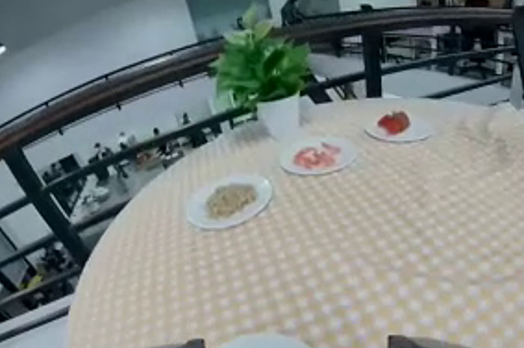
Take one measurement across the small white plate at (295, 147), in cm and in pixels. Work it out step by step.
True size: about 15.8 cm
Opposite edges: (280, 155), (356, 155)
Apparent size = 356 - 280 = 76 px
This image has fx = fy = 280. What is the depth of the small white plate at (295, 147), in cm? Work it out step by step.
Distance from the camera = focal length * true size / apparent size = 280 * 15.8 / 76 = 58.2 cm
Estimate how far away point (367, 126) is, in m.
0.635
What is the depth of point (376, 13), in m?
0.983
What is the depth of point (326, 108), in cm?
79.3
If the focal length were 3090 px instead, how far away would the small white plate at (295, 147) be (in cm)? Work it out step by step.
Distance from the camera = focal length * true size / apparent size = 3090 * 15.8 / 76 = 642.4 cm
